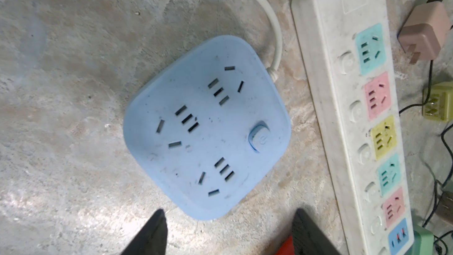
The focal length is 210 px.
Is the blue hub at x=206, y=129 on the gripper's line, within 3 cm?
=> Yes
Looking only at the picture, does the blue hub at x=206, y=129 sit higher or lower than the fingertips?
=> Higher
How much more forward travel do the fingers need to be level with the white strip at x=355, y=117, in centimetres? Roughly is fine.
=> 10 cm
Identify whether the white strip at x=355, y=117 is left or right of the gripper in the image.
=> Right
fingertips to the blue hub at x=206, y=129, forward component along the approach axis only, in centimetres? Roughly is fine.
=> 5 cm
